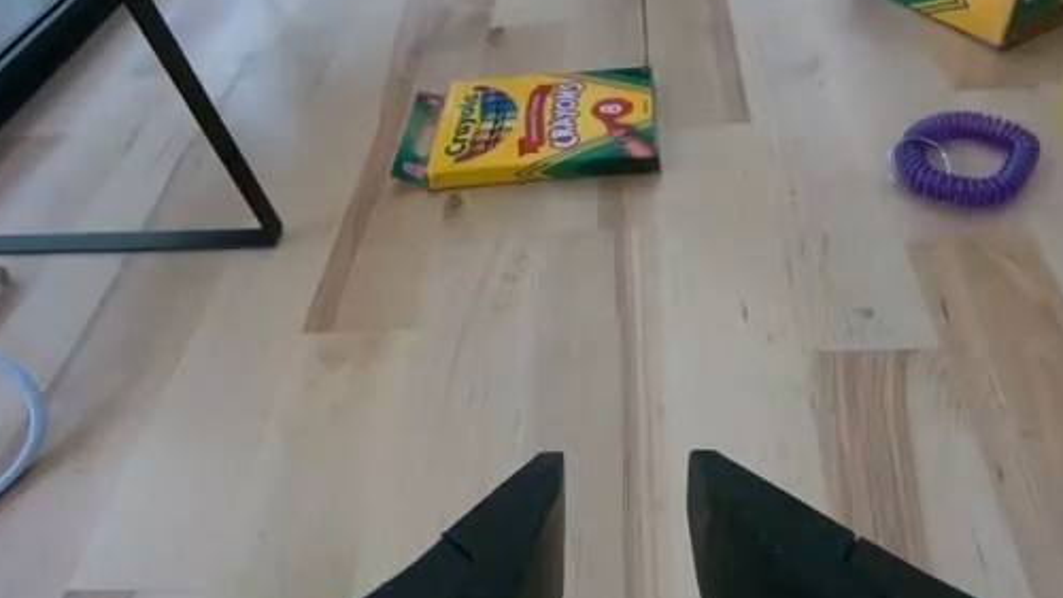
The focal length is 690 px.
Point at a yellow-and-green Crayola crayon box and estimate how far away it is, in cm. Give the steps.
Position in the image: (532, 126)
Opposite edges: (402, 138), (654, 118)
Size in pixels = sqrt((654 - 402)**2 + (138 - 118)**2) = 253 px
Physical size ~ 11.4 cm
Distance from the camera = focal length * physical size / size in pixels = 690 * 11.4 / 253 = 31.1 cm
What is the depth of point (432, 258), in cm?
27.0
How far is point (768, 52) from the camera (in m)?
0.335
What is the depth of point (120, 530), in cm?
21.0
